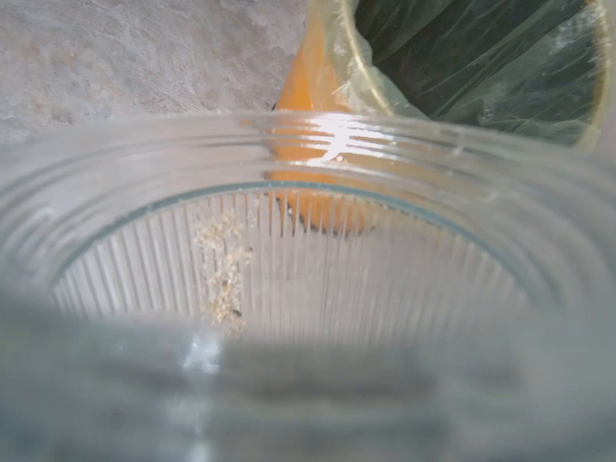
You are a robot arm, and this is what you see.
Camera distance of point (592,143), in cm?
Somewhere near 24.2cm.
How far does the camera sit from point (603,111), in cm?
Approximately 24.5cm.
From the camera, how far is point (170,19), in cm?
Close to 43.2cm.
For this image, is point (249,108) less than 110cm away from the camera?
Yes.
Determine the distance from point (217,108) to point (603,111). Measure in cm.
It's about 41.3cm.
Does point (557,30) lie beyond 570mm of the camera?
No.
